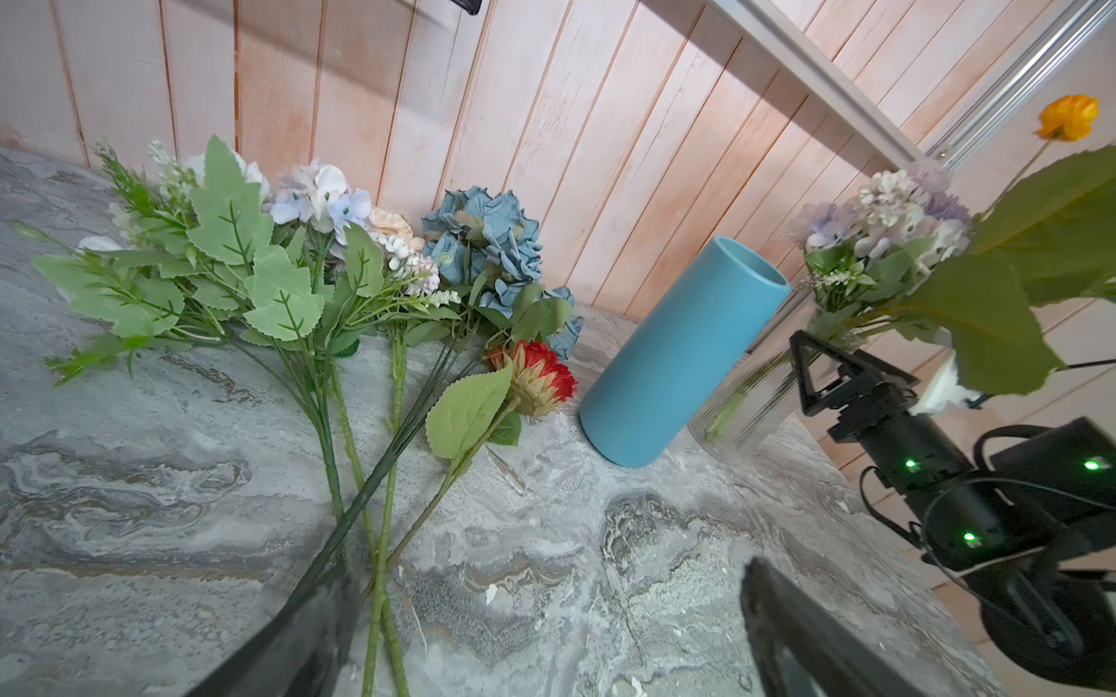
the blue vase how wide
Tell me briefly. Around 83 millimetres, I'd say.
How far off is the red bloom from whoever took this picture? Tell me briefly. It's roughly 353 millimetres from the lens.
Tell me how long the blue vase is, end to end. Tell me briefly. About 222 millimetres, I think.
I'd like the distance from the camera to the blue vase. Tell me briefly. Roughly 319 millimetres.
